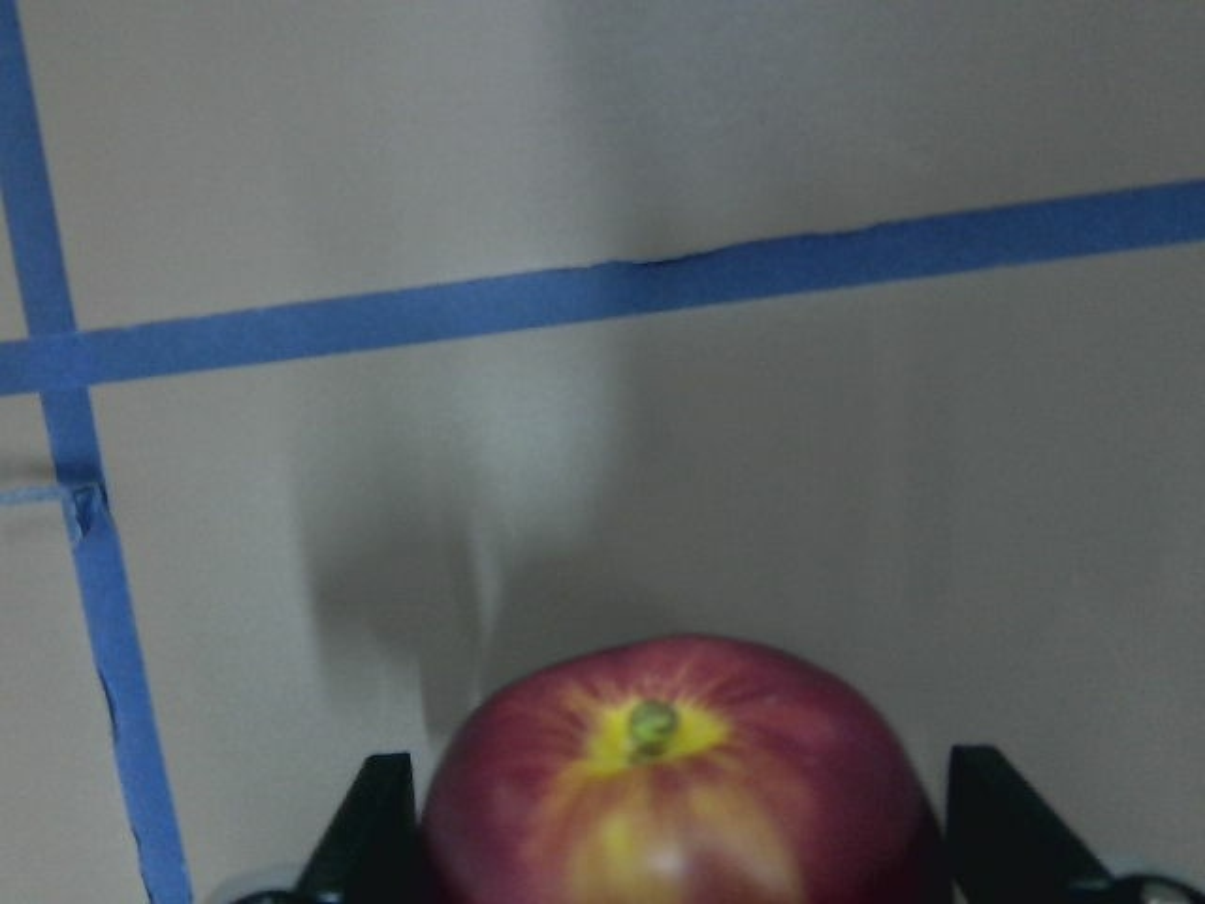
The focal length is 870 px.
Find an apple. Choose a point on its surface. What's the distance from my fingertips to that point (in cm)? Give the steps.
Where the fingertips would meet: pixel (675, 768), depth ~ 16.0 cm
Apple: pixel (684, 767), depth ~ 14.1 cm
Forward = object depth - fingertip depth = 14.1 - 16.0 = -1.9 cm
Right of the fingertips ~ 0.0 cm
Down from the fingertips ~ -0.7 cm
Distance = sqrt(forward**2 + right**2 + down**2) = sqrt((-1.9)**2 + 0.0**2 + (-0.7)**2) = 2.0 cm
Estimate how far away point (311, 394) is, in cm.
15.7
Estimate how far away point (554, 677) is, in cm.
15.7
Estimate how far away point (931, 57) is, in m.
0.139
